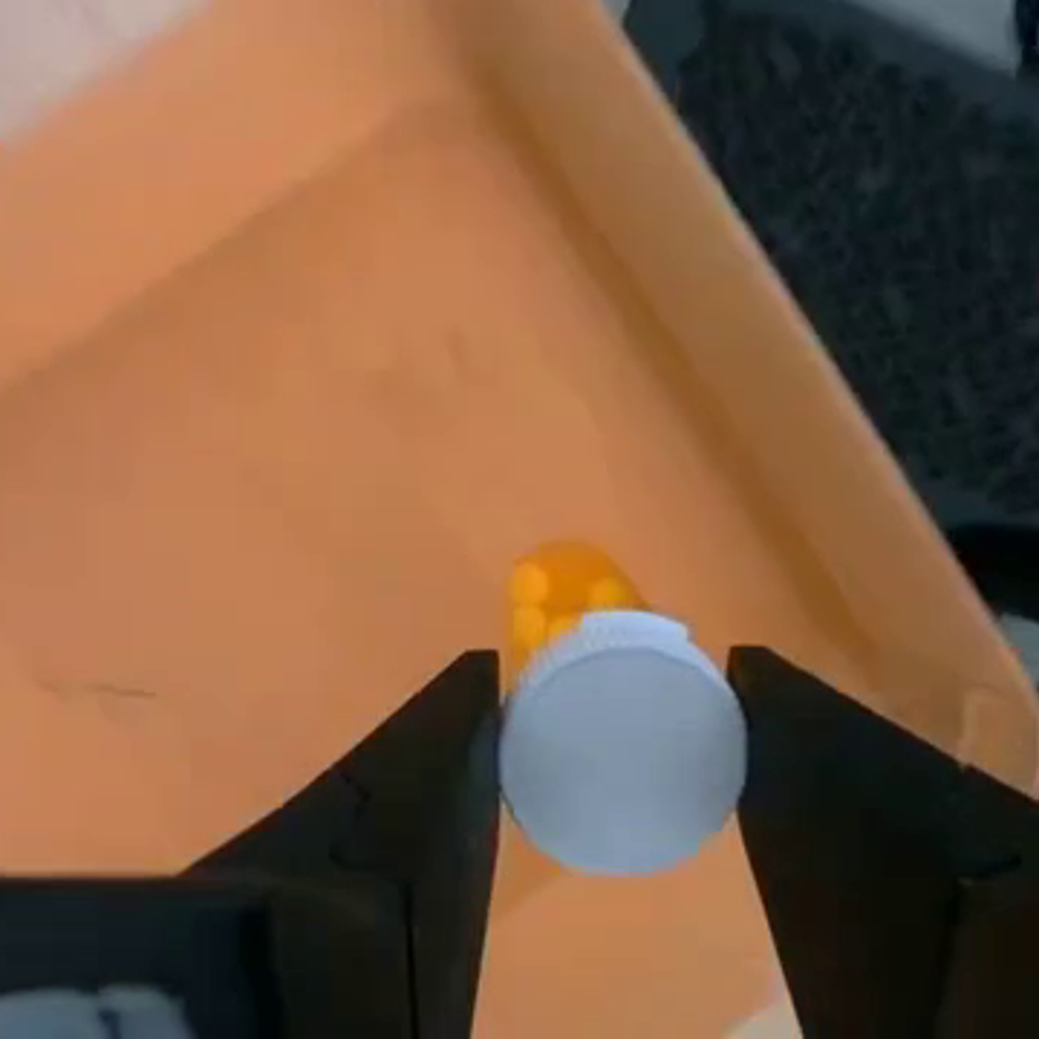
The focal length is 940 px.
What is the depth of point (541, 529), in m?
0.214
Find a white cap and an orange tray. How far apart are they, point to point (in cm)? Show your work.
White cap: pixel (624, 720), depth ≈ 9.3 cm
Orange tray: pixel (67, 518), depth ≈ 20.6 cm
Offset across the image ≈ 11.2 cm
Depth offset = 20.6 - 9.3 = 11.3 cm
Distance = √(offset across the image² + depth offset²) = √(11.2² + 11.3²) = 15.9 cm
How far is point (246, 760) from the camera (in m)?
0.214
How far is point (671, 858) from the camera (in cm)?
9.5
